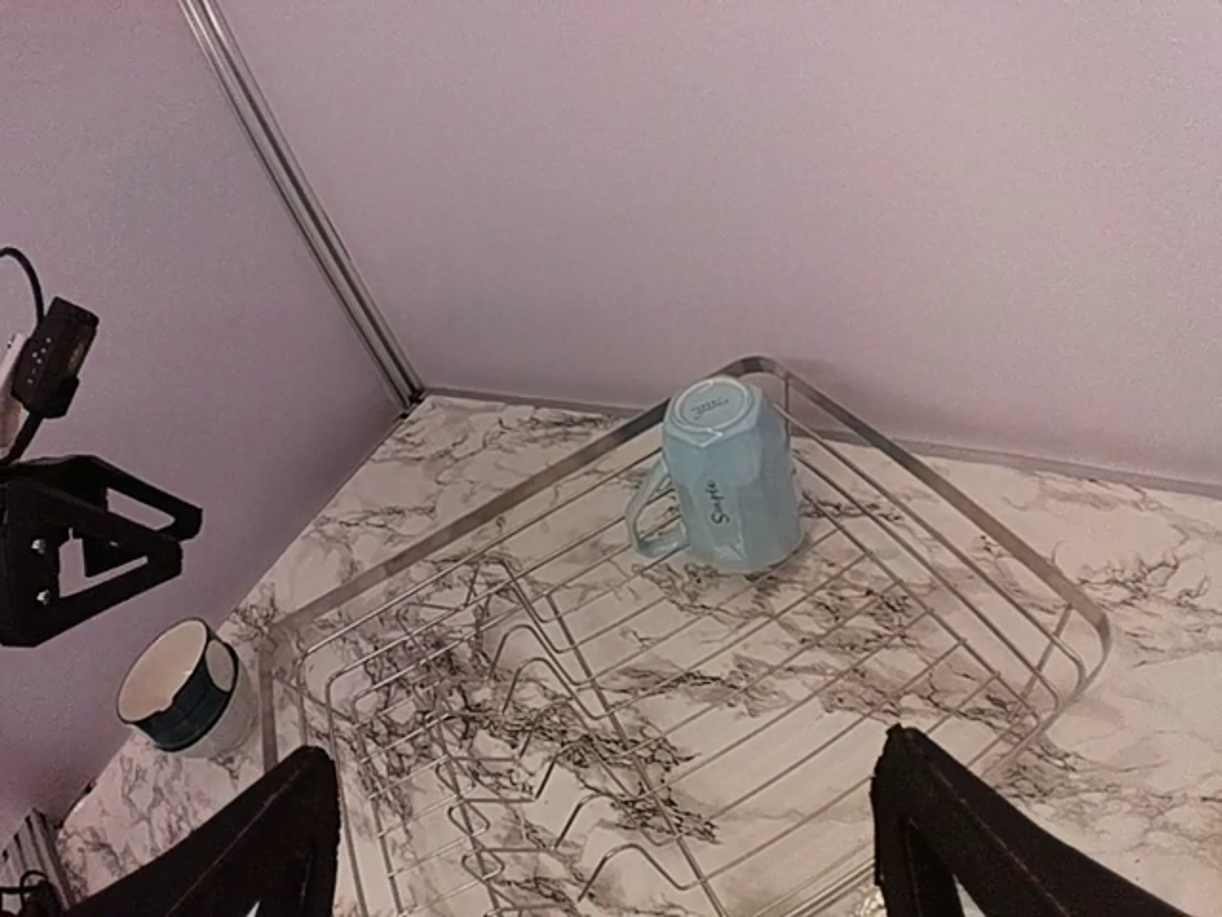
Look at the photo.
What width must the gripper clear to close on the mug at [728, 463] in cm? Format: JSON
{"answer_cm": 8.9}

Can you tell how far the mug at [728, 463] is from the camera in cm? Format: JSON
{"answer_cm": 36.3}

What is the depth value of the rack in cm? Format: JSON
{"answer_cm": 40.6}

